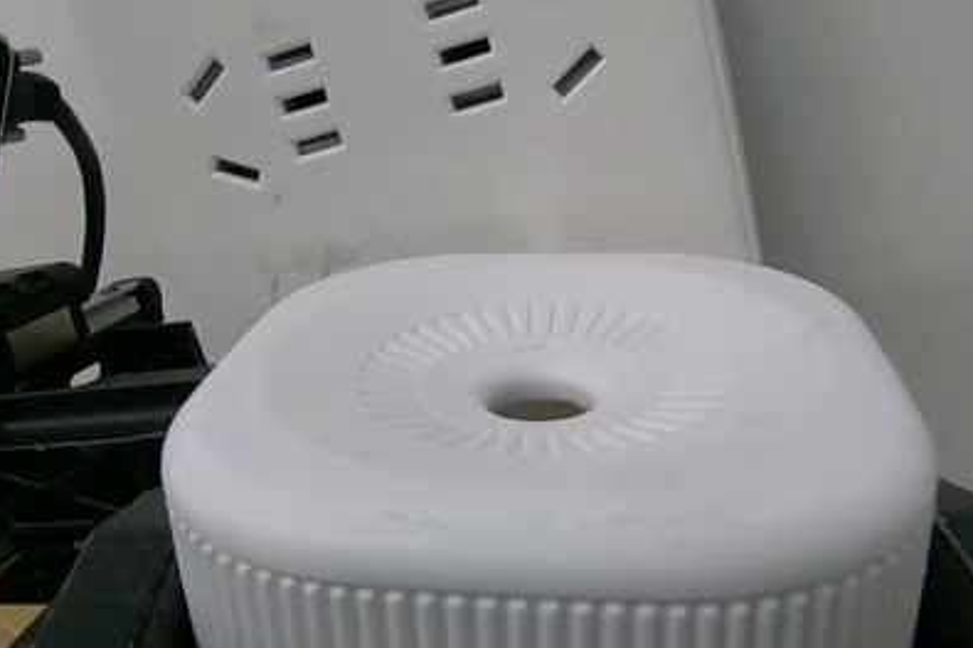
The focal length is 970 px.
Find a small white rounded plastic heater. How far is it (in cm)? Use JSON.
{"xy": [550, 538], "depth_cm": 5.9}
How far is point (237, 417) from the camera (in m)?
0.073
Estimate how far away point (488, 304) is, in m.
0.095
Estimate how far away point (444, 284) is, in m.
0.100
